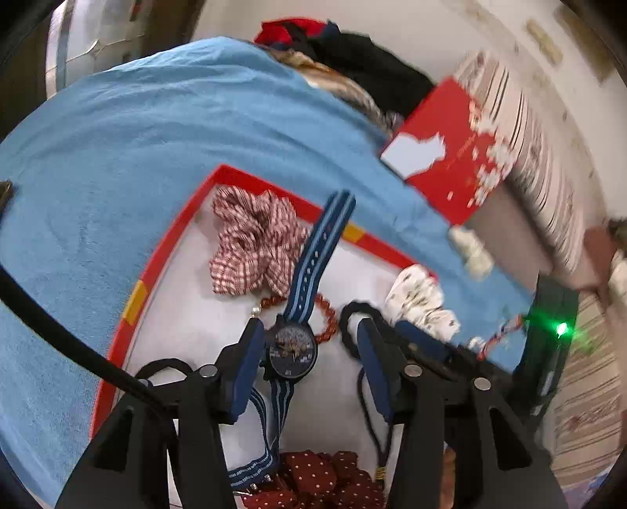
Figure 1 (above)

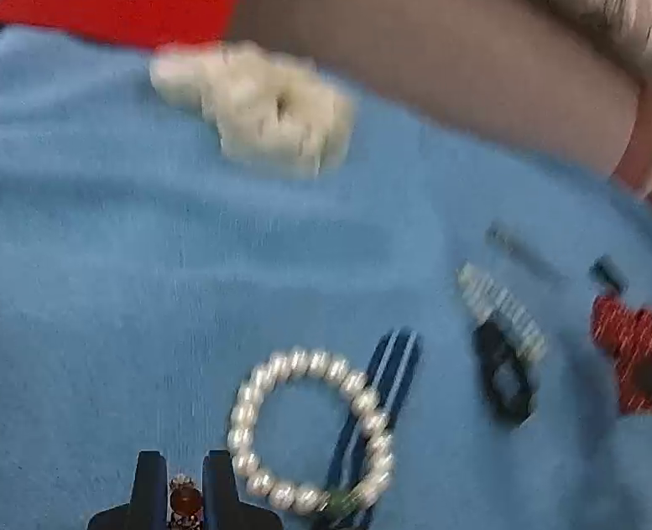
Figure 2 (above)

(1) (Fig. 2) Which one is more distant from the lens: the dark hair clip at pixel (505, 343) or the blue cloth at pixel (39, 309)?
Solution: The dark hair clip.
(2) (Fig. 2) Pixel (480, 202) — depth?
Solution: Approximately 15.2 in.
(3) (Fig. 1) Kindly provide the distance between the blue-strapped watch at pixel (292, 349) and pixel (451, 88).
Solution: Approximately 19.1 in.
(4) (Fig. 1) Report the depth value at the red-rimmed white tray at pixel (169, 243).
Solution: Approximately 5.4 in.
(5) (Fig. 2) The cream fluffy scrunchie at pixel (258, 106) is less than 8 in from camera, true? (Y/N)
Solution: N.
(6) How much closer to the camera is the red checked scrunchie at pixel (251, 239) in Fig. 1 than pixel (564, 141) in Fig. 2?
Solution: 15.7 in.
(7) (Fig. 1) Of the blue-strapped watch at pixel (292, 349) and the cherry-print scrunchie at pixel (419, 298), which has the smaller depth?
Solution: The blue-strapped watch.
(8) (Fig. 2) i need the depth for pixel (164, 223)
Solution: Approximately 8.4 in.
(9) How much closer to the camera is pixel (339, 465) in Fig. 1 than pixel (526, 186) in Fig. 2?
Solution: 14.4 in.
